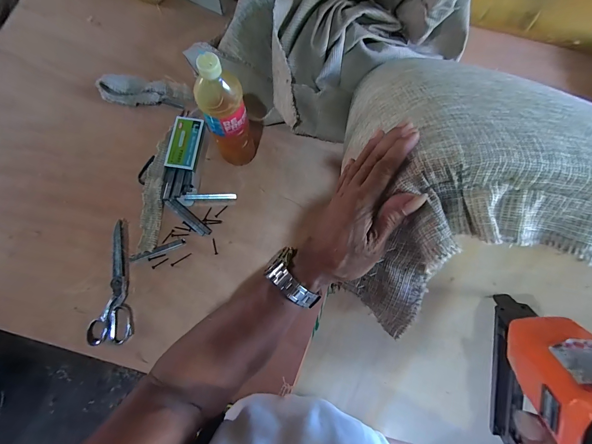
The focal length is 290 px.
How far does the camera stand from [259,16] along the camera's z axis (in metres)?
0.659

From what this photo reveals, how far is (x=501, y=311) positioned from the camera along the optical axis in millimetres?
309

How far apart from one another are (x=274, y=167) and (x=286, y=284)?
431 millimetres

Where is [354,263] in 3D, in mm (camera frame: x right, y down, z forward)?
(57, 40, 285)

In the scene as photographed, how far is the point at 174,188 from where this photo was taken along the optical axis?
62.6 cm

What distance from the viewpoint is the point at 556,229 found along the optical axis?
0.903 ft

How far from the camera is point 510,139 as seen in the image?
266mm

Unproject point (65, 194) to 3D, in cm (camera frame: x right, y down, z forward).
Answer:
(-50.9, -6.1, 65.1)

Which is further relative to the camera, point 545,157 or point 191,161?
point 191,161

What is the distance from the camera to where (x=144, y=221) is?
2.055 ft

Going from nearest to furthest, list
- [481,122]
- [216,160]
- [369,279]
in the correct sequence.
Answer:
1. [481,122]
2. [369,279]
3. [216,160]

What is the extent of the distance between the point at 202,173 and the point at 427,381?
0.587 metres

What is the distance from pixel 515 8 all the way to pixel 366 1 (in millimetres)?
363

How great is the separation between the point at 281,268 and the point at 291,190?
0.395 metres

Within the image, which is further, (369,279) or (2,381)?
(2,381)

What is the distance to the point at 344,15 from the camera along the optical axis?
61.6 cm

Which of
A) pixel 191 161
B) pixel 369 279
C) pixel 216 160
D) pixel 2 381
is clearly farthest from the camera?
pixel 2 381

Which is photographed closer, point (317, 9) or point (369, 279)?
point (369, 279)

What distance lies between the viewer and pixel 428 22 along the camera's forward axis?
1.962 ft

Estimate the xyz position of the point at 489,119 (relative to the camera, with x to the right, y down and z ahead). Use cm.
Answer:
(19.4, -10.2, 29.5)

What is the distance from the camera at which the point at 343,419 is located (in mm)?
410

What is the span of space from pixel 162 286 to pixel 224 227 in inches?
6.84

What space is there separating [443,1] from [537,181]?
1.615ft
